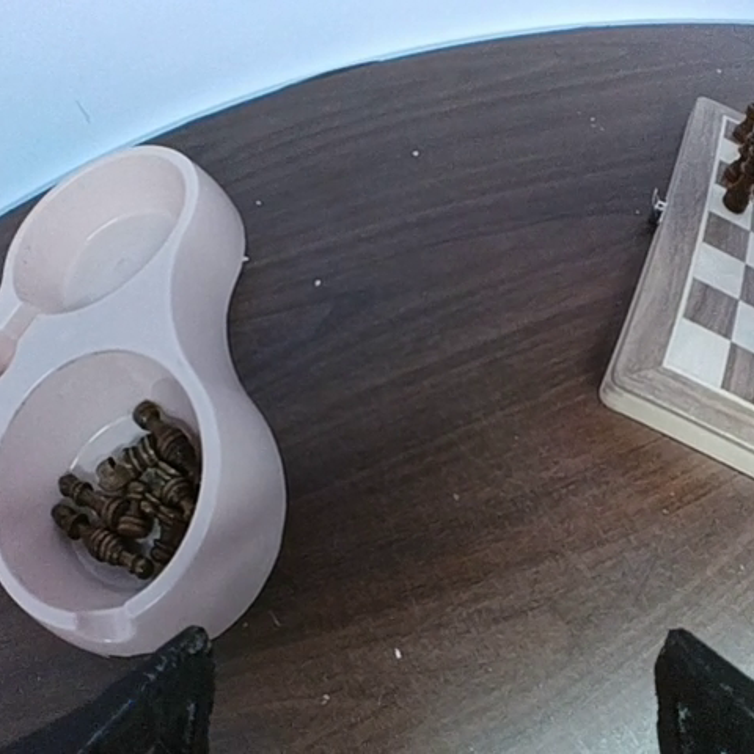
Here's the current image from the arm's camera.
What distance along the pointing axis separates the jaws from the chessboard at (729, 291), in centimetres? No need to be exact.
roughly 20 centimetres

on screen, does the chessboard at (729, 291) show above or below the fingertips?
above

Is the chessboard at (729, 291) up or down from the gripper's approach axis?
up

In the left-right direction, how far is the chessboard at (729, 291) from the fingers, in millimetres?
right by 164 millimetres

